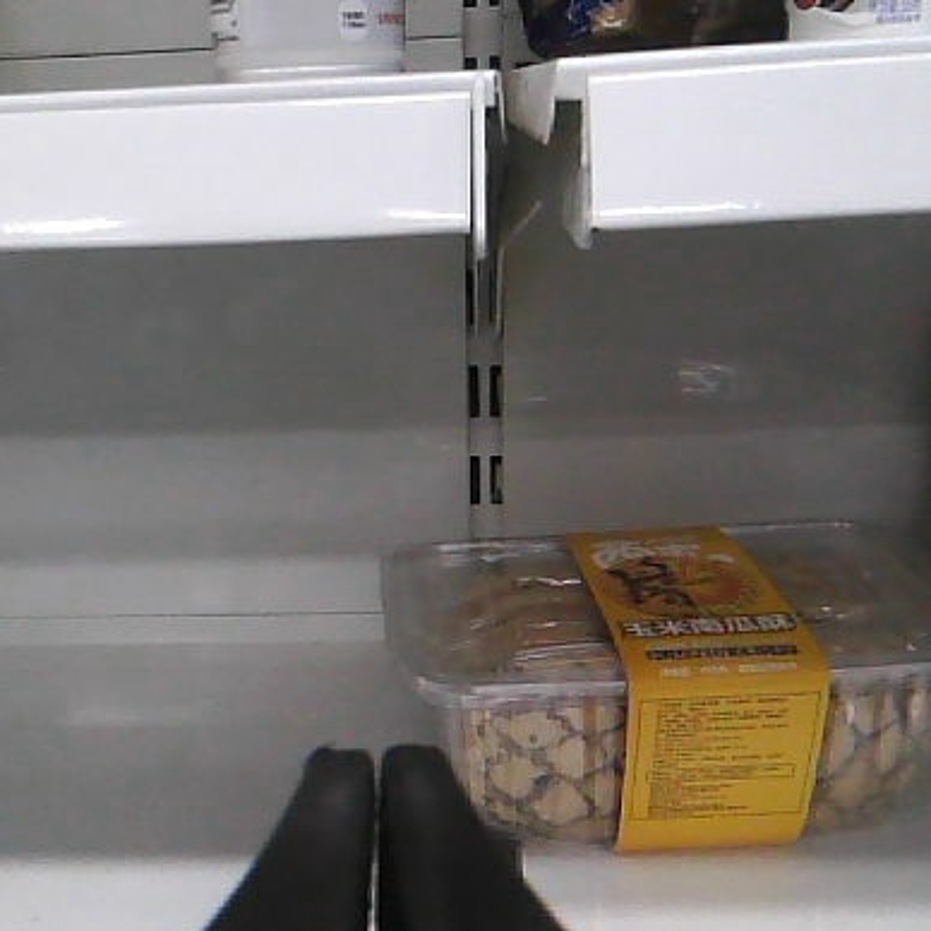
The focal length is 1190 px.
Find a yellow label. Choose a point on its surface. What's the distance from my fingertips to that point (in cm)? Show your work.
Where the fingertips would meet: at (377, 834), depth ≈ 12.0 cm
Yellow label: at (728, 673), depth ≈ 43.5 cm
Ahead = object depth - fingertip depth = 43.5 - 12.0 = 31.5 cm
Right of the fingertips ≈ 12.8 cm
Down from the fingertips ≈ 1.9 cm
Straight-line distance = sqrt(ahead^2 + right^2 + down^2) = sqrt(31.5^2 + 12.8^2 + 1.9^2) = 34.1 cm
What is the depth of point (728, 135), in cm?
21.9
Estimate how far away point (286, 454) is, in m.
0.635
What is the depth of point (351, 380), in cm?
61.7
